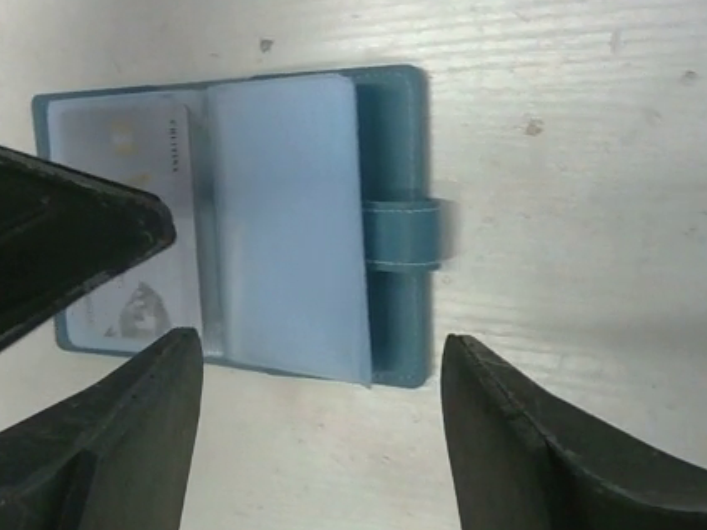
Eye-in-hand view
- d(the surface at (262, 192), the surface at (589, 529)): 18.3cm
- the surface at (262, 192) camera depth: 23.6cm
- lens-to-surface at (190, 129) distance: 25.1cm
- the surface at (260, 75) depth: 24.7cm
- line length the surface at (627, 312) to the surface at (190, 129): 15.5cm
- the surface at (42, 392) depth value: 31.2cm
- the surface at (589, 529) depth: 6.7cm
- camera-to-surface at (627, 312) distance: 21.7cm
